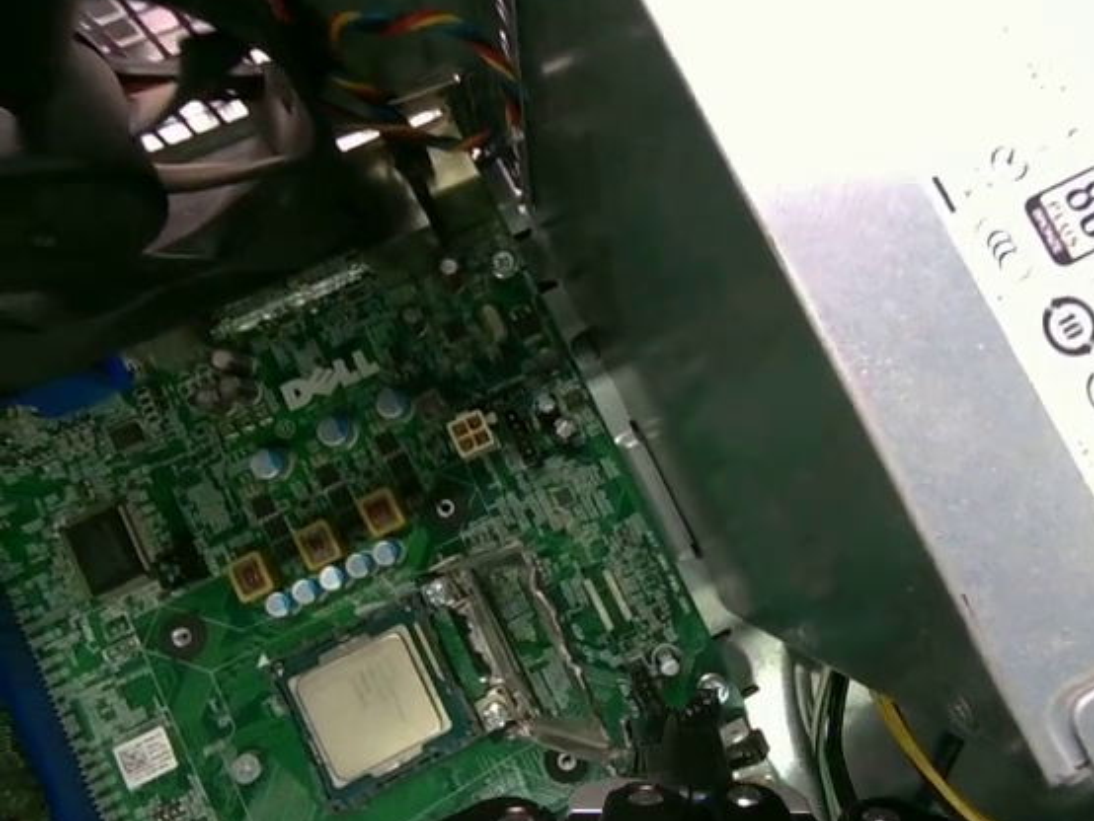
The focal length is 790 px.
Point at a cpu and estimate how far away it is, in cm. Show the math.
Location: (378, 703)
Opposite edges: (311, 735), (427, 679)
Apparent span = sqrt((427 - 311)**2 + (735 - 679)**2) = 129 px
Real span ~ 3.2 cm
Depth = focal length * real span / apparent span = 790 * 3.2 / 129 = 19.6 cm
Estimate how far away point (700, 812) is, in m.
0.117
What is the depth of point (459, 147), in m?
0.179
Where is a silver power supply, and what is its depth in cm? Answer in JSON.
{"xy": [931, 326], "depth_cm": 8.4}
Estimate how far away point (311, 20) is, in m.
0.143
